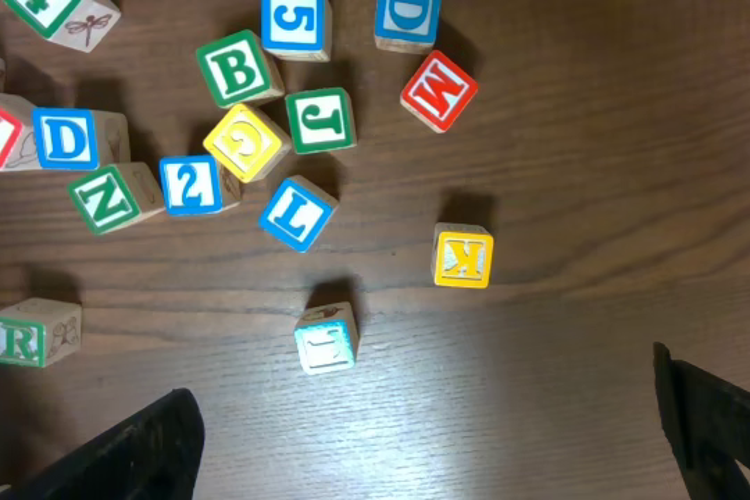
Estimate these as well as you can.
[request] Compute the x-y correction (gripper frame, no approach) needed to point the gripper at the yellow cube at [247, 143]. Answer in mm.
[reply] 87 mm left, 24 mm up
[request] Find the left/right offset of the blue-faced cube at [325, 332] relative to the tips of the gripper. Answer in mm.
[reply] 51 mm left
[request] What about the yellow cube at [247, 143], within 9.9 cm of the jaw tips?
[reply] Nope
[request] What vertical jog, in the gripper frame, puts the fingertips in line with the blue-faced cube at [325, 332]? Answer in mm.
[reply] 78 mm down
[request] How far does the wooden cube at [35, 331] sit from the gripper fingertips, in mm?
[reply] 261 mm
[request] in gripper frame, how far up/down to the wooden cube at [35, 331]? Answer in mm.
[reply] 74 mm down
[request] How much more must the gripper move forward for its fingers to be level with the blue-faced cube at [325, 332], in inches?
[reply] 5.5 in
